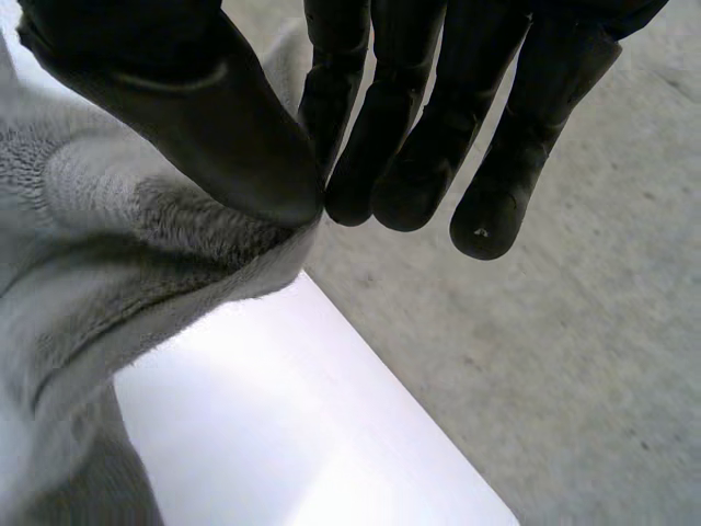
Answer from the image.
<question>what depth is pixel x=625, y=444 at
Measure in millimeters. Just the number.</question>
<answer>590</answer>
<question>what depth is pixel x=334, y=237 at
Measure in millimeters. Just the number.</question>
<answer>743</answer>
<question>what depth is pixel x=555, y=331 at
Measure in millimeters. Just the number.</question>
<answer>619</answer>
